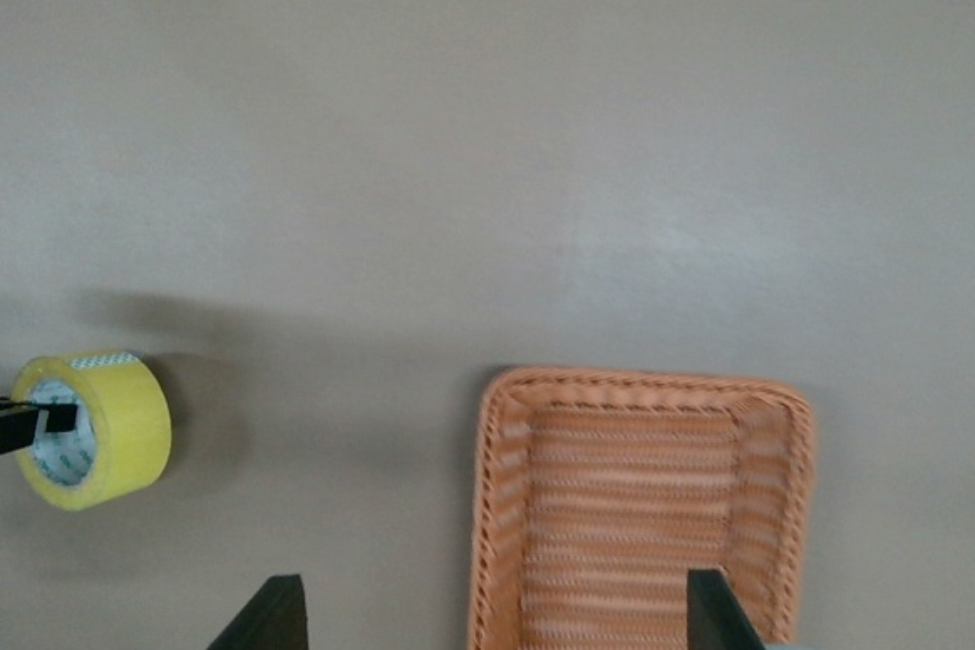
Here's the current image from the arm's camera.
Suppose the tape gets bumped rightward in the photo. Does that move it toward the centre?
Yes
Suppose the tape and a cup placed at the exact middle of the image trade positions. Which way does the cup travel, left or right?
Left
